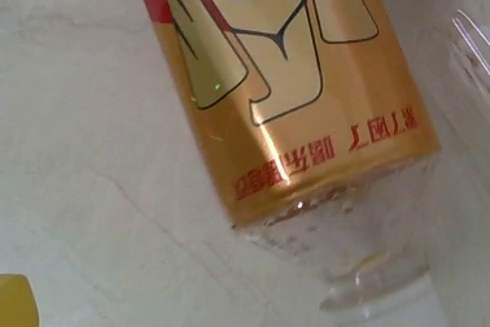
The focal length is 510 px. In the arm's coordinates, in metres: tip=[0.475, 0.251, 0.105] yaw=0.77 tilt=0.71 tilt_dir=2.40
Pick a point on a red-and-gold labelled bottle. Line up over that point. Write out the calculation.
Red-and-gold labelled bottle: pixel (261, 16)
Going straight down, the gripper lands at: (287, 270)
Error right in the image ≈ -0.005 m
Error up in the image ≈ 0.066 m
Image right, in the arm's axes = (cos(yaw), sin(yaw)) = (cos(0.77), sin(0.77)) = (0.718, 0.696)
Image up, in the arm's axes = (-sin(yaw), cos(yaw)) = (-0.696, 0.718)
Move = error right × image right + error up × image up = -0.005 × (0.718, 0.696) + 0.066 × (-0.696, 0.718) = (-0.050, 0.044) m
Target = tip + move = (0.475, 0.251) + (-0.050, 0.044) = (0.425, 0.295) m
Distance to move = √((-0.050)² + 0.044²) = 0.067 m
Already lined up (within 0.02 m)? 0.067 ≥ 0.02, so no
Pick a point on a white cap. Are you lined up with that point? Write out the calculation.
White cap: pixel (389, 325)
Going straight down, the gripper lands at: (287, 270)
Error right in the image ≈ 0.026 m
Error up in the image ≈ -0.010 m
Image right, in the arm's axes = (cos(yaw), sin(yaw)) = (cos(0.77), sin(0.77)) = (0.718, 0.696)
Image up, in the arm's axes = (-sin(yaw), cos(yaw)) = (-0.696, 0.718)
Move = error right × image right + error up × image up = 0.026 × (0.718, 0.696) + (-0.010) × (-0.696, 0.718) = (0.026, 0.011) m
Target = tip + move = (0.475, 0.251) + (0.026, 0.011) = (0.501, 0.262) m
Distance to move = √(0.026² + 0.011²) = 0.028 m
Lined up (within 0.02 m)? 0.028 ≥ 0.02, so no
